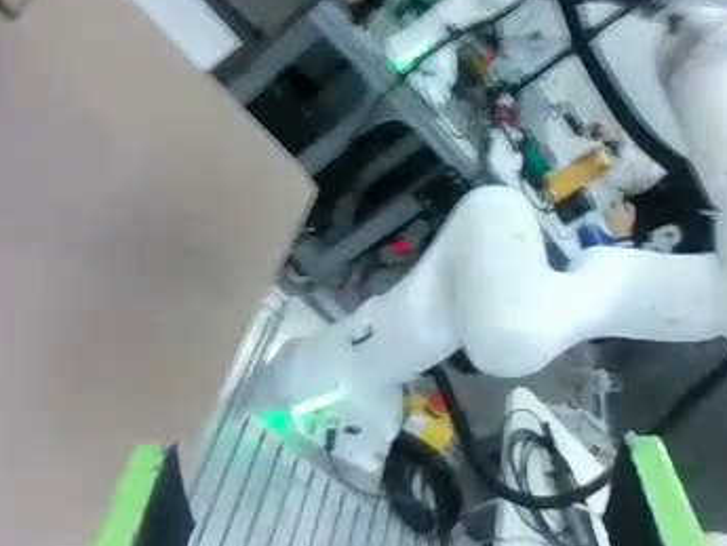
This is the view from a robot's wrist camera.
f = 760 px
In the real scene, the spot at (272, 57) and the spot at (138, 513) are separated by 1907 millimeters, point to point.
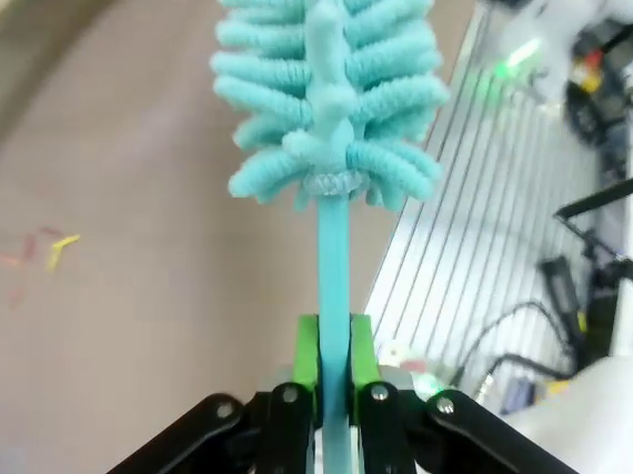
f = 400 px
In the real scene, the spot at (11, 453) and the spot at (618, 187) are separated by 823 millimeters, point to point.
